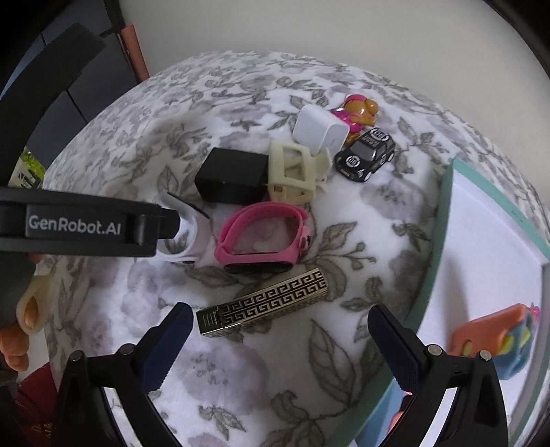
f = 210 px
For the gold-and-black Greek-key patterned rectangular case, the width is 17 mm.
In camera coordinates, the gold-and-black Greek-key patterned rectangular case has a depth of 114 mm.
